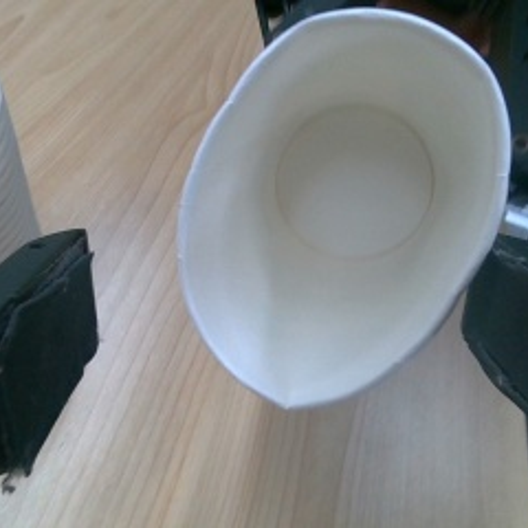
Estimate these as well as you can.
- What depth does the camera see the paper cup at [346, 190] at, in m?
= 0.127
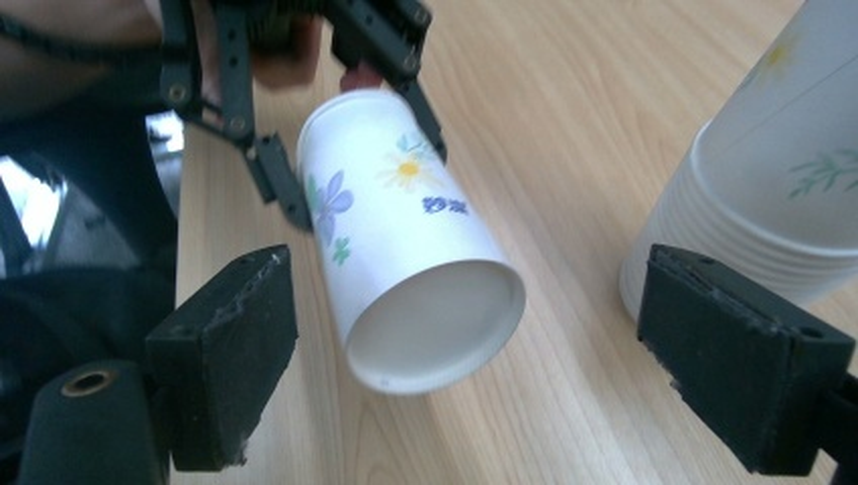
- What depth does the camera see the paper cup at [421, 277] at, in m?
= 0.123
